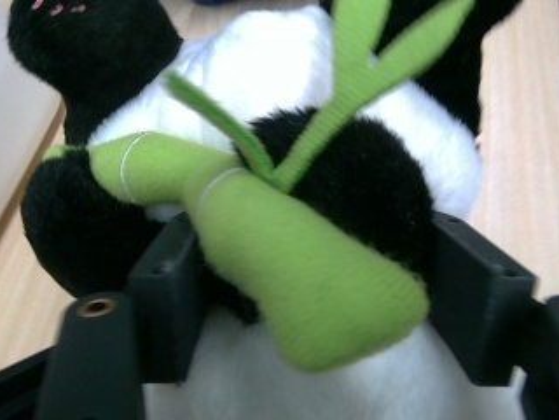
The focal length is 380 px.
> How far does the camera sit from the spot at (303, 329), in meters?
Looks like 0.06 meters.
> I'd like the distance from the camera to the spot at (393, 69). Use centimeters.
About 10 centimeters.
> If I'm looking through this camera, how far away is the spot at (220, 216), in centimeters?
It's about 7 centimeters away.
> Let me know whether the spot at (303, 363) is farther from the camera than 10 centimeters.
no
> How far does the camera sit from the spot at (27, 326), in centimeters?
The depth is 19 centimeters.
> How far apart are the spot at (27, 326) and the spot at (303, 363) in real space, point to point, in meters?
That's roughly 0.19 meters.
